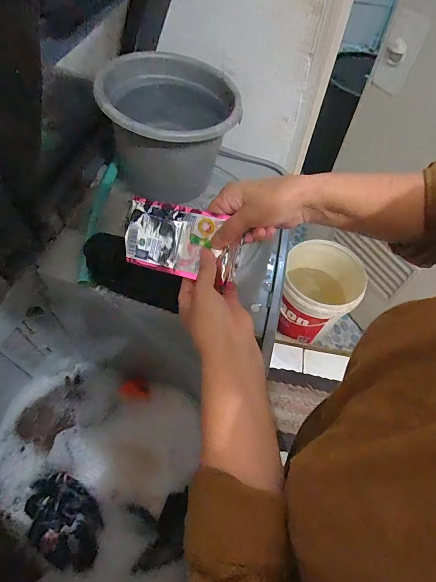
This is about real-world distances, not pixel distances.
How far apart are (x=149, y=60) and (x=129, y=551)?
749mm

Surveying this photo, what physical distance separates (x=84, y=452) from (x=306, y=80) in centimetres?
74.4

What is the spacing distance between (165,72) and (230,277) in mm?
342

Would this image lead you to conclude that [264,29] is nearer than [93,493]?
Yes

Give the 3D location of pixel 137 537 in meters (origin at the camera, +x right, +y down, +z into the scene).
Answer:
(-0.133, 0.406, 0.549)

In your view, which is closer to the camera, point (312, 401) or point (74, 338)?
point (74, 338)

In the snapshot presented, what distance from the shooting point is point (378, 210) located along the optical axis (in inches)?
12.68

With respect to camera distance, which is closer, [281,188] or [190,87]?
[281,188]

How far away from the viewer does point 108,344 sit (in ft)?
2.020

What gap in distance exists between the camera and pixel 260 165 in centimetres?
57.9

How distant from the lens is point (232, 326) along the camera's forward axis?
31.0 centimetres

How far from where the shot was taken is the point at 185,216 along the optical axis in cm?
35.9

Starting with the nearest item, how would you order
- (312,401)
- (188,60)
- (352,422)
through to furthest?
(352,422)
(188,60)
(312,401)

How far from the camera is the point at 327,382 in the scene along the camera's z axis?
126.1 cm

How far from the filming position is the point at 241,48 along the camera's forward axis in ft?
1.680

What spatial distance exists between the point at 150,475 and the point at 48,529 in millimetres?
172

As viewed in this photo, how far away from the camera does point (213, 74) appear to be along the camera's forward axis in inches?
18.89

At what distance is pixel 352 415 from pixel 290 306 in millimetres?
1026

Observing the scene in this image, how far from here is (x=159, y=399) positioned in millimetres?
670

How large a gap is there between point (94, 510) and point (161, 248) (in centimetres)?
47.5

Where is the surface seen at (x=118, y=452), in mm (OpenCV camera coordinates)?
(-183, 297, 614)

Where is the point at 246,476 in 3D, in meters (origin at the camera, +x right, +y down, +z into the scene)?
(0.021, 0.135, 0.243)

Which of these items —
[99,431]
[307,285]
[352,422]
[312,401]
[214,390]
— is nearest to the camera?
[352,422]
